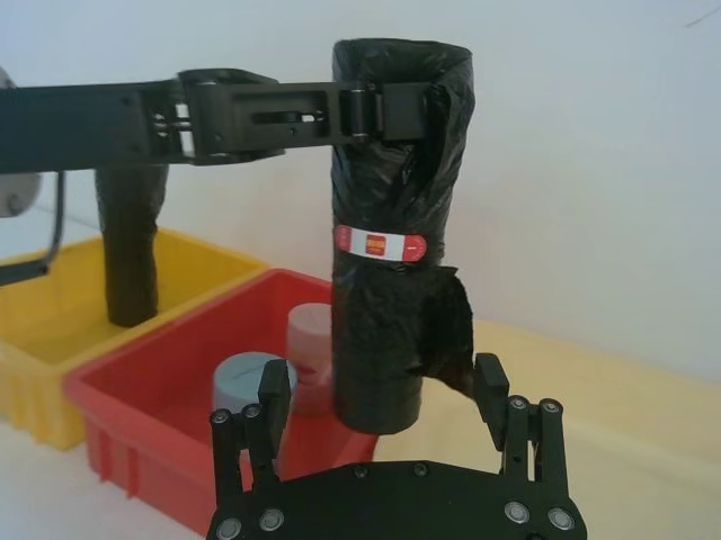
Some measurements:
Input: distance from camera to the garbage bag located at 394,190, in millimetres?
Output: 149 mm.
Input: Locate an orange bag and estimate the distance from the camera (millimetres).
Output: No orange bag in view, so I can't say.
Input: Camera distance of the spot at 92,249, in millimetres?
Output: 443 mm.
Input: Estimate the true distance between the spot at 104,270 and the spot at 346,173. Answer in millimetres.
Output: 401 mm.
